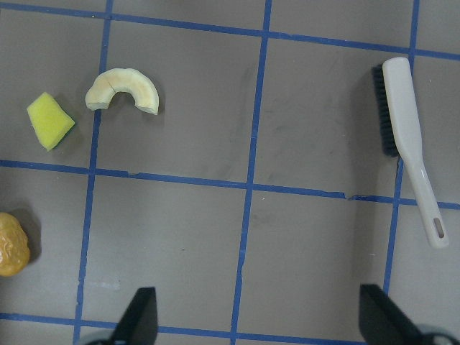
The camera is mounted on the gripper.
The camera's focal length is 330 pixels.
* **the handle near (435, 229) distance from lens (mm):** 476
* **length (the handle near (435, 229)) (mm):** 125
* **width (the handle near (435, 229)) (mm):** 26
